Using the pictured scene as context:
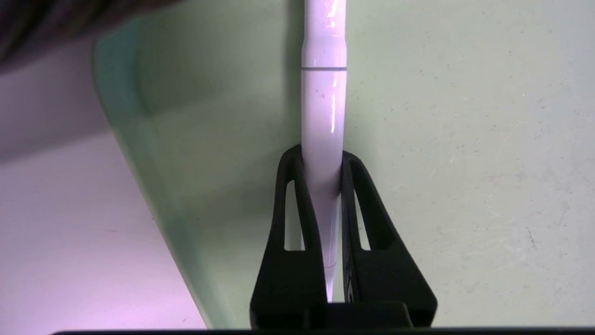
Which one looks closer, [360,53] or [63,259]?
[360,53]

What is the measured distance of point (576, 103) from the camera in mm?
120

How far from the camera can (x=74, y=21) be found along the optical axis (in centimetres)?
11.1

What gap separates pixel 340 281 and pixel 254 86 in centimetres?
12.9

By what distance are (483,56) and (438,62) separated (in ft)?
0.06

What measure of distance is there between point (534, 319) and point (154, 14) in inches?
8.93

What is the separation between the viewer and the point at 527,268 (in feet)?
0.48

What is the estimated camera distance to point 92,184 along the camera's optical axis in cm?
13.3

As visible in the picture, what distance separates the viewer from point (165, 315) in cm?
15.5

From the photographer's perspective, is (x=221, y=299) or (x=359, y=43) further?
(x=221, y=299)

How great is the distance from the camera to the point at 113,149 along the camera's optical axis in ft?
0.42

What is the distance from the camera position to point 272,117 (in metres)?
0.12

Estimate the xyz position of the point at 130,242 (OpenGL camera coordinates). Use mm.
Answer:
(-79, -35, -142)

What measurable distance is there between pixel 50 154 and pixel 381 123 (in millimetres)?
142

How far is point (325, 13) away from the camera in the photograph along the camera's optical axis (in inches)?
4.83

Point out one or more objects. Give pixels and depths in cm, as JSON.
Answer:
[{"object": "marker barrel", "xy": [323, 117], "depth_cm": 13.4}]

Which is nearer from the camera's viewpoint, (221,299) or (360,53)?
(360,53)

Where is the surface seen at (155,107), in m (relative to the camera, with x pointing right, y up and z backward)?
(-0.057, 0.025, -0.120)
